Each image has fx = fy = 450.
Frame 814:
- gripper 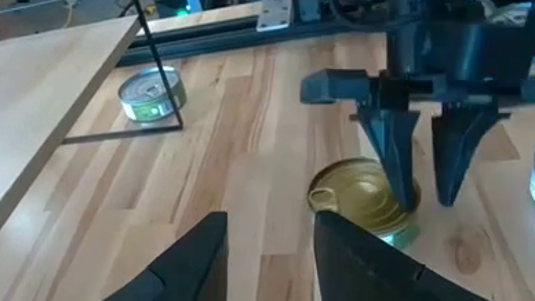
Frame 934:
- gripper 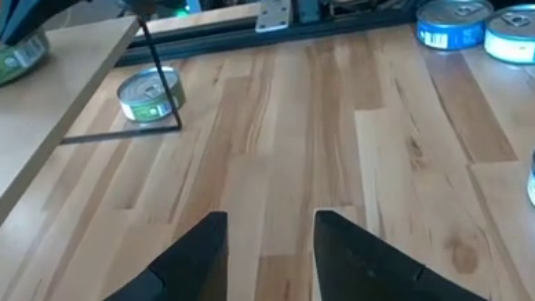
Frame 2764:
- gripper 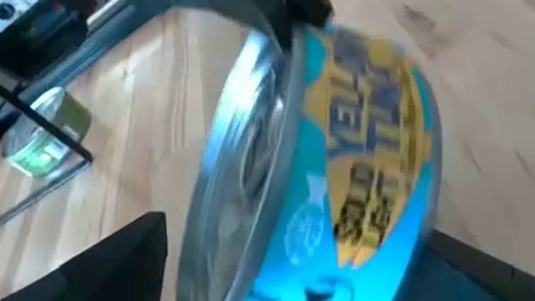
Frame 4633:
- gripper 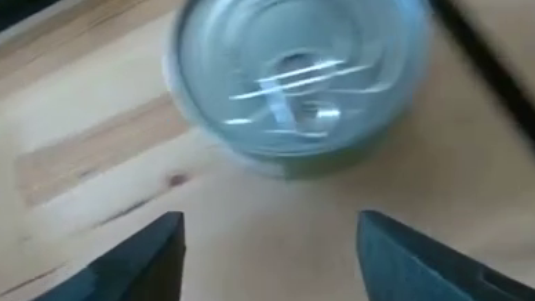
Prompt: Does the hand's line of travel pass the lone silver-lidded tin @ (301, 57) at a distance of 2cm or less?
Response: no

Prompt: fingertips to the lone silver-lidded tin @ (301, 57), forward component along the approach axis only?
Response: about 5.8cm

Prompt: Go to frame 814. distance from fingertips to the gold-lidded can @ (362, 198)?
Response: about 26.1cm

